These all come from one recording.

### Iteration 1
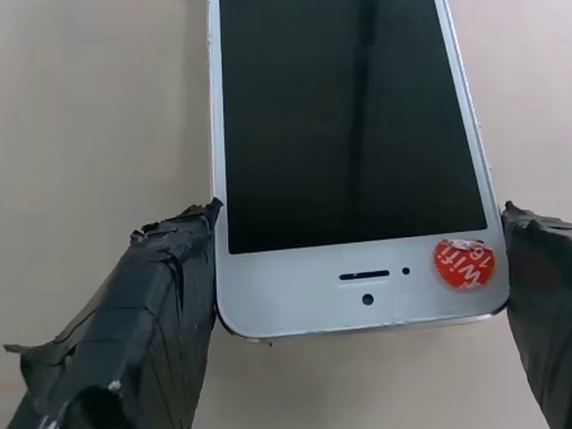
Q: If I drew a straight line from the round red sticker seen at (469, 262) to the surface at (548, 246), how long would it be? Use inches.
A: 0.7 inches.
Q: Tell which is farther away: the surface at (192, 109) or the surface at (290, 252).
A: The surface at (192, 109).
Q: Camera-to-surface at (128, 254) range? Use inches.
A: 3.0 inches.
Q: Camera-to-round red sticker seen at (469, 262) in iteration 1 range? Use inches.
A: 3.7 inches.

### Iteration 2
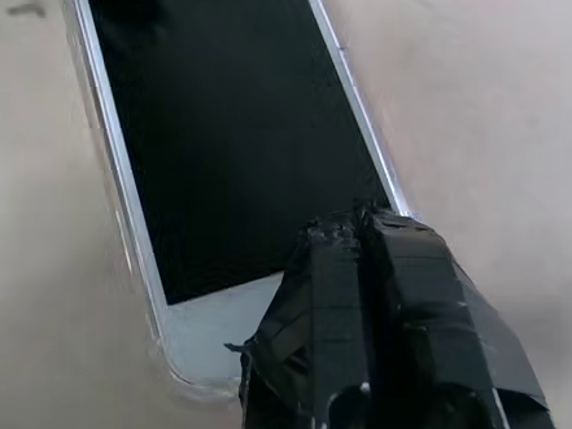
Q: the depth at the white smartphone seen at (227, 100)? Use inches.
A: 4.4 inches.
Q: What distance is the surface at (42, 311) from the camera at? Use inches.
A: 3.8 inches.
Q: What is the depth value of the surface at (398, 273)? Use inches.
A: 2.6 inches.
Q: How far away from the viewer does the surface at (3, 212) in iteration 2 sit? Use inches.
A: 4.0 inches.
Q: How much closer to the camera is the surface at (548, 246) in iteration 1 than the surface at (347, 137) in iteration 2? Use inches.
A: 1.4 inches.
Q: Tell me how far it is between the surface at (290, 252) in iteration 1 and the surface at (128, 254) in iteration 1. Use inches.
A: 1.3 inches.
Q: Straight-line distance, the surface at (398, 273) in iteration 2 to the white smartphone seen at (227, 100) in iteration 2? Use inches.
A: 2.4 inches.
